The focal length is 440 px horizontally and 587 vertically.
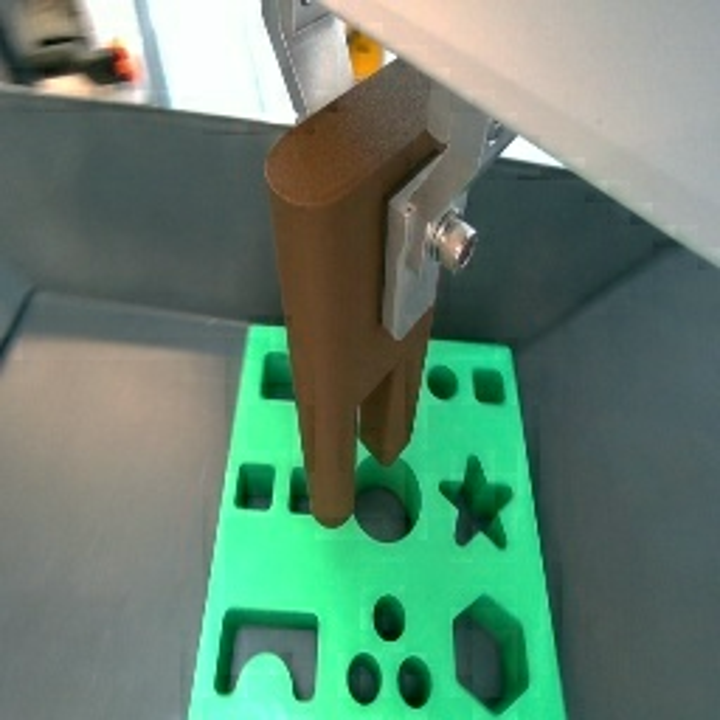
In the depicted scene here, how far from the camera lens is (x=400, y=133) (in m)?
0.118

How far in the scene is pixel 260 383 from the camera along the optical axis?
0.357 meters

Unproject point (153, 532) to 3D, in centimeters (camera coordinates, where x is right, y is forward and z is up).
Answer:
(-15.9, 34.9, -10.4)

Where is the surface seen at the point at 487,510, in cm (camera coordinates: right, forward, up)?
(10.9, 35.0, -9.1)

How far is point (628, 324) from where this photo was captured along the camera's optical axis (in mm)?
364

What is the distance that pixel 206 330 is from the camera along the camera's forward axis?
0.434 meters

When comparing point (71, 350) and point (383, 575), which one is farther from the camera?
point (71, 350)

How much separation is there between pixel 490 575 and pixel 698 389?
0.588ft

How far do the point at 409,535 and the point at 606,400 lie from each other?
18.6 cm

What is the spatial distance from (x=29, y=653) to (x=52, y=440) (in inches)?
5.06

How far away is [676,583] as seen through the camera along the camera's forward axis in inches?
11.02

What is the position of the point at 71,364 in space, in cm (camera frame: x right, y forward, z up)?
(-26.4, 41.0, -0.3)

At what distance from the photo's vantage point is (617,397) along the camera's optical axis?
0.350m

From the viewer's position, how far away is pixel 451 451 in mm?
341

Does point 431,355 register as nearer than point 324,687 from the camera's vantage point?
No

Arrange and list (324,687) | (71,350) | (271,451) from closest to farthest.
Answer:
(324,687), (271,451), (71,350)

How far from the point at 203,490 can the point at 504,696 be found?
0.840ft

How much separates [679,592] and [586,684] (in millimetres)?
76

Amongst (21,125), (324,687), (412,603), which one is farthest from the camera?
(21,125)

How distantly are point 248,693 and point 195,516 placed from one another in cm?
12.7

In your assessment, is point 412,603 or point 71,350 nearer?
point 412,603

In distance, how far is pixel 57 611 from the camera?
32.1 centimetres

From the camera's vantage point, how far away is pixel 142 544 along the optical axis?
0.345 metres
